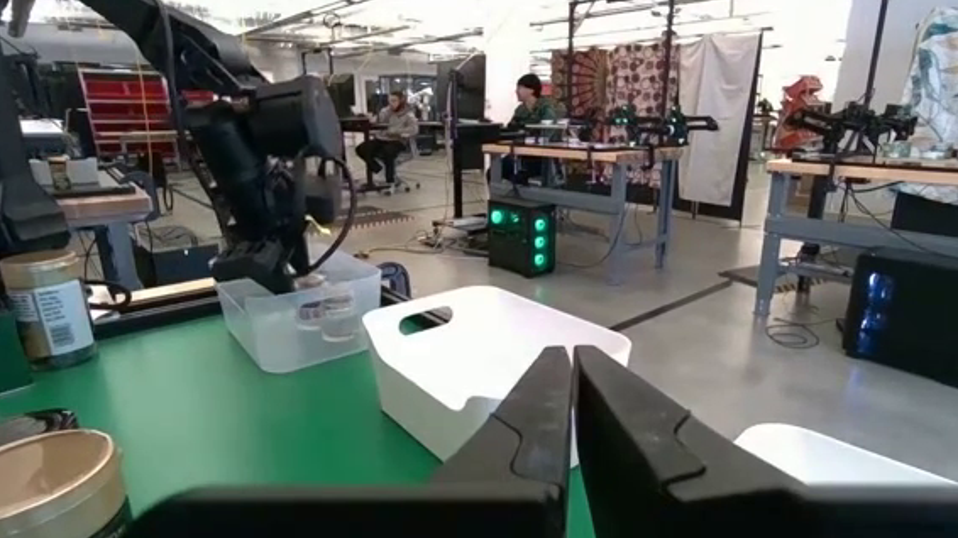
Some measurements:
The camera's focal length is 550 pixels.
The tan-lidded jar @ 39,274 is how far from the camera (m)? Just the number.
0.530
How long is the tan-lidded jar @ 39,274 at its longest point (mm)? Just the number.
116
